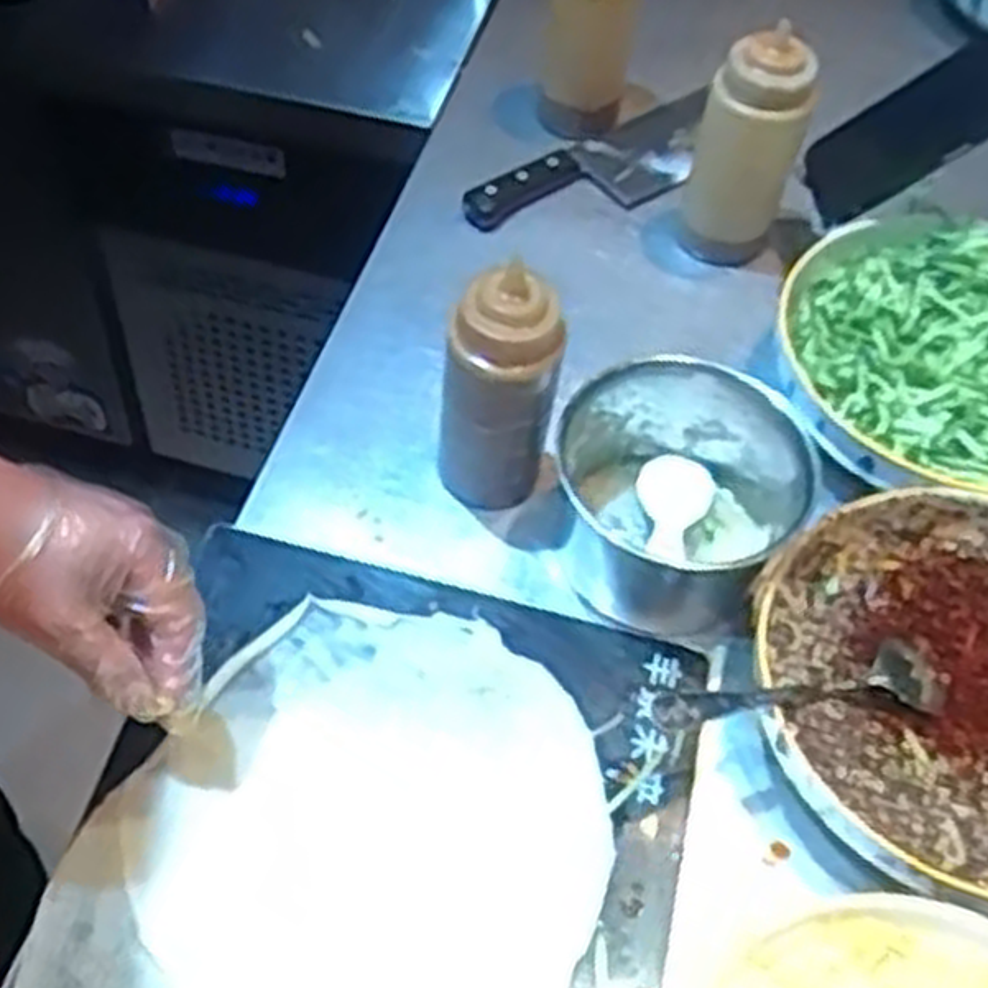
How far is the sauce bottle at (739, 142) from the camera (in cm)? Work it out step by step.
Opposite edges: (784, 19), (715, 264)
Real size: about 17.5 cm
Size in pixels = sqrt((784 - 715)^2 + (264 - 19)^2) = 255 px
Focal length: about 1250 px
Distance from the camera = focal length * real size / size in pixels = 1250 * 17.5 / 255 = 85.8 cm
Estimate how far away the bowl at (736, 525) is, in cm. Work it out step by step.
Opposite edges: (686, 355), (686, 639)
Real size: about 16.8 cm
Size in pixels = 639 - 355 = 284 px
Distance from the camera = focal length * real size / size in pixels = 1250 * 16.8 / 284 = 73.9 cm
